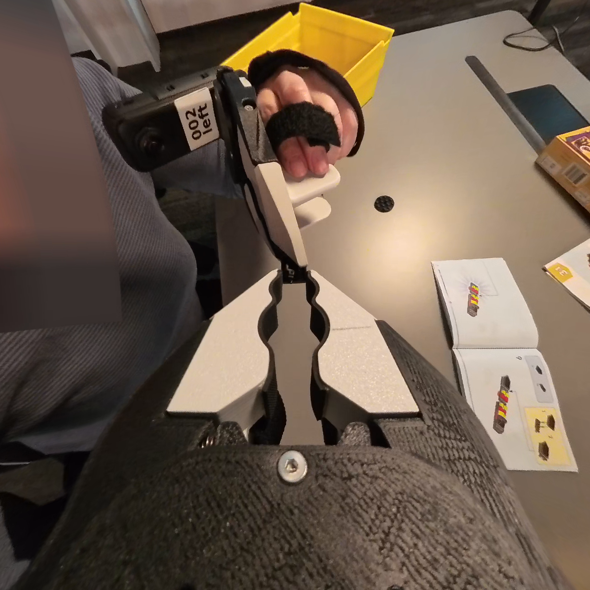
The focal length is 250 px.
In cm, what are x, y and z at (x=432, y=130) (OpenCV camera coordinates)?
(26.4, -31.6, 47.6)

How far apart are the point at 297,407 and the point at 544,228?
1.505ft

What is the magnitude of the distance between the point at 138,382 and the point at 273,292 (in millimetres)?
317

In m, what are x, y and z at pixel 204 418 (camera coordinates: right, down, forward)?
(-0.023, 0.032, 0.064)

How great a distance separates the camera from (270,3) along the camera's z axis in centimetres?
207.0

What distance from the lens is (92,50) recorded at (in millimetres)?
1836

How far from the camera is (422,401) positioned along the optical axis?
67 mm

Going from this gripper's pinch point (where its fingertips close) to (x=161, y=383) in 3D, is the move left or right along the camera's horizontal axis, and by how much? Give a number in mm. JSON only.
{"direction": "left", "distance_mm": 38}

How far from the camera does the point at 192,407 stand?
65 mm

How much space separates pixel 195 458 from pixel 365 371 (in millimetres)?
49

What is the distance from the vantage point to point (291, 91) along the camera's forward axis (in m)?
0.166

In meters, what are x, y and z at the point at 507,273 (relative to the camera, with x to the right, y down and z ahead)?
(0.307, -0.030, 0.357)

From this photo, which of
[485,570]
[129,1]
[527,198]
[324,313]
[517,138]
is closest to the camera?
[485,570]

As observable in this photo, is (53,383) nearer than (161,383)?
No

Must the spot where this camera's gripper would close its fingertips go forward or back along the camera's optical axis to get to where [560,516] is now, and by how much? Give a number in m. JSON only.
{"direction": "forward", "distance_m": 0.109}

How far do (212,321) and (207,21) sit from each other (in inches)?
125.56

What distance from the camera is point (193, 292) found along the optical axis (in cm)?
44.3

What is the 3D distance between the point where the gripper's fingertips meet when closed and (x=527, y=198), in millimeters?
476

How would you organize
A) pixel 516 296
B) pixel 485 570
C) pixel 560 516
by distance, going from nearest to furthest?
pixel 485 570, pixel 560 516, pixel 516 296

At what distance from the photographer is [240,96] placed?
5.85 inches

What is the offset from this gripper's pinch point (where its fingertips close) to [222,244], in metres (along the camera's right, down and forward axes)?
(-0.125, -0.074, 0.275)

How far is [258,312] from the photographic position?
100mm

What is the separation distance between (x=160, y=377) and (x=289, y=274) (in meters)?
0.095

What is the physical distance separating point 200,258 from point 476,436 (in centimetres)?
66.9

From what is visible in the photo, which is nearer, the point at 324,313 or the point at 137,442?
the point at 137,442

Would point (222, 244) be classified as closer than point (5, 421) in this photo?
No

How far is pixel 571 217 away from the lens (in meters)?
0.383
